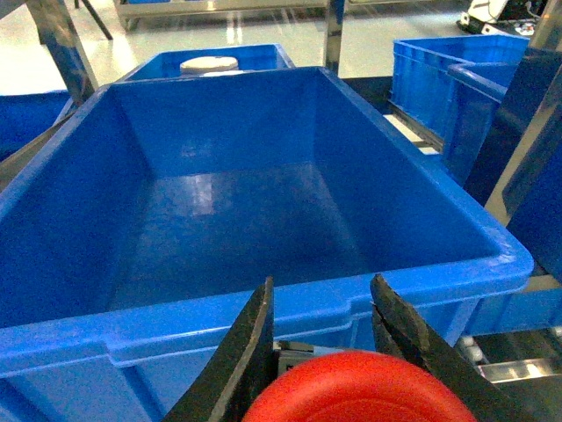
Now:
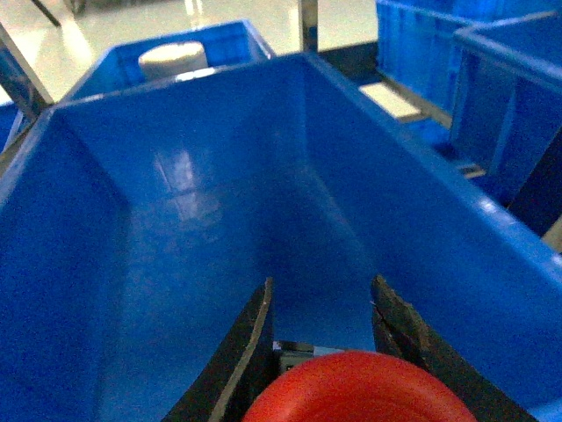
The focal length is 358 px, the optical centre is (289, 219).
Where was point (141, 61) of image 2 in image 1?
[182, 66]
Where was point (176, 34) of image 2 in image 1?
[216, 49]
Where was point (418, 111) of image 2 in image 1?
[422, 139]
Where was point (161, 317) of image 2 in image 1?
[167, 261]
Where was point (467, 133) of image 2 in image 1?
[454, 153]
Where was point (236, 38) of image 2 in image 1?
[267, 58]
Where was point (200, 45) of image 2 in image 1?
[235, 59]
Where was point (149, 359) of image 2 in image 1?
[153, 288]
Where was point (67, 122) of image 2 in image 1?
[116, 96]
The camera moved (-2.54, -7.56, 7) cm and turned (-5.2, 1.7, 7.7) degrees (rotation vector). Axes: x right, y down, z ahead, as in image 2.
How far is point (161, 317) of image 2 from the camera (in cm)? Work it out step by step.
Same point in image 1: (167, 261)
Lens distortion: small
With the camera's turn undone = (167, 261) rotated by (5.2, -1.7, -7.7) degrees = (161, 245)
Parallax in y = 245 - 317 = -72 px
Pixels from centre = 245 - 219 = 26 px
Depth = (focal length * move down - pixels from centre * move ahead) / parallax = (358 * (-7.56) - 26 * 7) / (-72) = (-2706.48 - 182) / (-72) = -2888.48 / (-72) = 40.1 cm
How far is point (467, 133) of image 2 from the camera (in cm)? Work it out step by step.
Same point in image 1: (454, 153)
Lens distortion: small
With the camera's turn undone = (454, 153) rotated by (5.2, -1.7, -7.7) degrees = (432, 99)
Parallax in x = 432 - 467 = -35 px
Pixels from centre = 432 - 289 = 143 px
Depth = (focal length * move right - pixels from centre * move ahead) / parallax = (358 * (-2.54) - 143 * 7) / (-35) = (-909.32 - 1001) / (-35) = -1910.32 / (-35) = 54.6 cm
